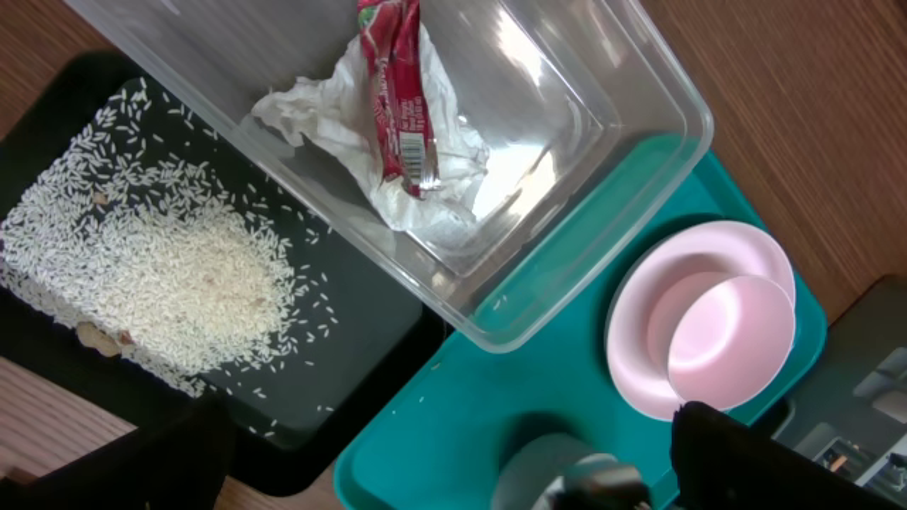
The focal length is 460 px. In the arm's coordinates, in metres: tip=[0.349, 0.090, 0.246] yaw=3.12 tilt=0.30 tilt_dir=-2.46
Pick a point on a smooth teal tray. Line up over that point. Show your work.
Smooth teal tray: pixel (483, 401)
Going straight down, the gripper lands at: (376, 223)
Error right in the image ≈ 0.088 m
Error up in the image ≈ -0.163 m
Image right, in the arm's axes = (cos(yaw), sin(yaw)) = (cos(3.12), sin(3.12)) = (-1.000, 0.022)
Image up, in the arm's axes = (-sin(yaw), cos(yaw)) = (-0.022, -1.000)
Move = error right × image right + error up × image up = 0.088 × (-1.000, 0.022) + (-0.163) × (-0.022, -1.000) = (-0.084, 0.165) m
New position = tip + move = (0.349, 0.090) + (-0.084, 0.165) = (0.265, 0.255) m
Length of the move = √((-0.084)² + 0.165²) = 0.185 m
Lined up before the move (within 0.02 m)? 0.185 ≥ 0.02, so no
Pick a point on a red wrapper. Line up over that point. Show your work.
Red wrapper: pixel (386, 55)
Going straight down, the gripper lands at: (376, 223)
Error right in the image ≈ 0.007 m
Error up in the image ≈ 0.100 m
Image right, in the arm's axes = (cos(yaw), sin(yaw)) = (cos(3.12), sin(3.12)) = (-1.000, 0.022)
Image up, in the arm's axes = (-sin(yaw), cos(yaw)) = (-0.022, -1.000)
Move = error right × image right + error up × image up = 0.007 × (-1.000, 0.022) + 0.100 × (-0.022, -1.000) = (-0.009, -0.100) m
New position = tip + move = (0.349, 0.090) + (-0.009, -0.100) = (0.340, -0.010) m
Length of the move = √((-0.009)² + (-0.100)²) = 0.100 m
Lined up before the move (within 0.02 m)? 0.100 ≥ 0.02, so no
